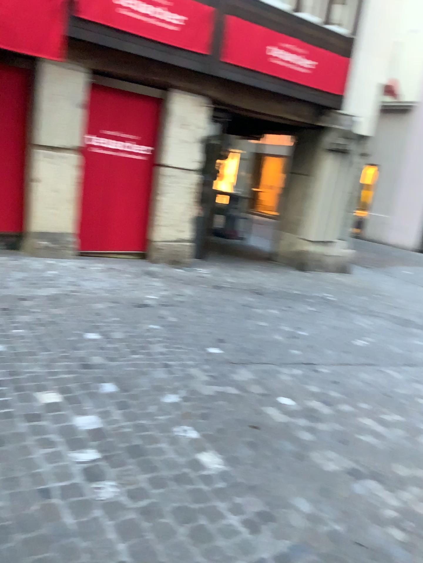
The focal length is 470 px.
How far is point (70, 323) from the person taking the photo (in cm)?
367

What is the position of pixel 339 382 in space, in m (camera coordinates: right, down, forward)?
(1.00, 0.84, 3.63)

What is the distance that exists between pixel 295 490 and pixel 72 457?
3.34ft

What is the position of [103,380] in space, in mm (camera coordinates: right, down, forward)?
(-653, 642, 2848)

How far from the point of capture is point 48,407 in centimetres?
243

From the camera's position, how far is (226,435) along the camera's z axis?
2514mm

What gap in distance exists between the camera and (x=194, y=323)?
4344 millimetres

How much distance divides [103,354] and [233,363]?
999 mm

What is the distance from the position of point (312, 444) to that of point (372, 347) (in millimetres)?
2416

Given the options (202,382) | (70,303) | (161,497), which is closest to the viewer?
(161,497)

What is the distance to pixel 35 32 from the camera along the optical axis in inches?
164

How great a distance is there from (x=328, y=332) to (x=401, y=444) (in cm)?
216

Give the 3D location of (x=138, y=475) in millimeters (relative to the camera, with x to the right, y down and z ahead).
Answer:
(-312, 867, 2027)

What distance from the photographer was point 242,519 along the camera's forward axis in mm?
1888

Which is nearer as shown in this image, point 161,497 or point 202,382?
point 161,497

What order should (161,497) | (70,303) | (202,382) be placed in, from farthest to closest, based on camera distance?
(70,303)
(202,382)
(161,497)

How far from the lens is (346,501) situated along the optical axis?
2.14 metres

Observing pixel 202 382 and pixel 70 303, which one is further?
pixel 70 303

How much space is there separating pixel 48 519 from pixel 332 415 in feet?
6.29

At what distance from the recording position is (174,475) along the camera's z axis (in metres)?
2.08

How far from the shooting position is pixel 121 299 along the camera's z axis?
454 centimetres

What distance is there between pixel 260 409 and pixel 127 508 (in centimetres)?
127
